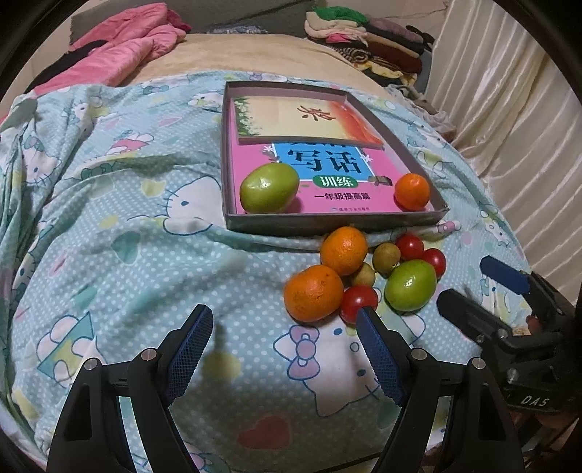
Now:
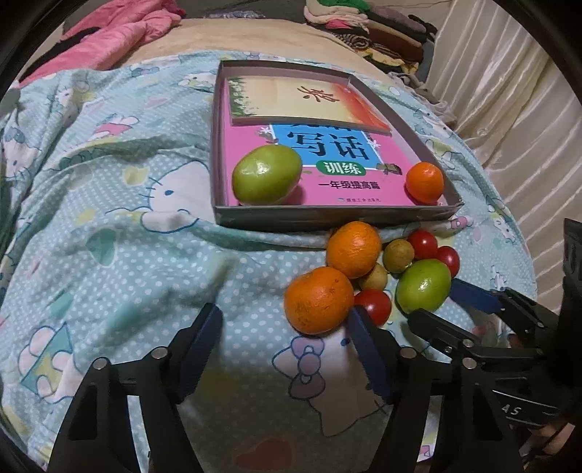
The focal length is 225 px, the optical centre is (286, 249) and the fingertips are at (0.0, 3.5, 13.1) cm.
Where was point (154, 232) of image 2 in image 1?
[175, 234]
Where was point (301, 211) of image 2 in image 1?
[298, 219]
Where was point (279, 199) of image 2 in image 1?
[279, 209]
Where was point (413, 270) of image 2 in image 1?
[400, 269]
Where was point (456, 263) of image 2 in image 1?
[443, 264]
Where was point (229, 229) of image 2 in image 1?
[237, 233]
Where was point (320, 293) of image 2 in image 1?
[313, 285]
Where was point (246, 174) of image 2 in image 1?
[252, 188]
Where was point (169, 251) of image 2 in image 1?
[186, 251]
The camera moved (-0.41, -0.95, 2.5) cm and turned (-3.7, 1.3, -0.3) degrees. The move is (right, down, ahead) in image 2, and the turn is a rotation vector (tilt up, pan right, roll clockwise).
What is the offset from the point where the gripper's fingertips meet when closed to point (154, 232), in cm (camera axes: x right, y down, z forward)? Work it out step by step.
Match in image 1: (175, 234)
Lens distortion: too large to triangulate
Depth ≈ 11.4 cm
Right of the camera ≈ -7.6 cm
Down from the camera ≈ -1.0 cm
Offset = (right, down, depth) - fingertips = (-7.6, -1.0, 11.4) - (0.0, 3.5, 13.1) = (-7.6, -4.5, -1.7) cm
Would the fingertips close on that exact spot? no
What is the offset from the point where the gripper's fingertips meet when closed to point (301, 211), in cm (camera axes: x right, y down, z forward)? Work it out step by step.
Match in image 1: (298, 219)
Lens distortion: small
Corrected for the turn = (298, 219) rotated by (3.7, -1.3, 0.3) degrees = (293, 204)
Disparity in x = 293 - 301 = -8 px, too small to triangulate
Depth ≈ 12.7 cm
Right of the camera = (x - centre x) * depth / focal length = (301 - 286) * 12.7 / 225 = 0.8 cm
Down from the camera = (y - centre y) * depth / focal length = (211 - 249) * 12.7 / 225 = -2.1 cm
Offset = (right, down, depth) - fingertips = (0.8, -2.1, 12.7) - (0.0, 3.5, 13.1) = (0.8, -5.6, -0.4) cm
Would the fingertips close on that exact spot? no
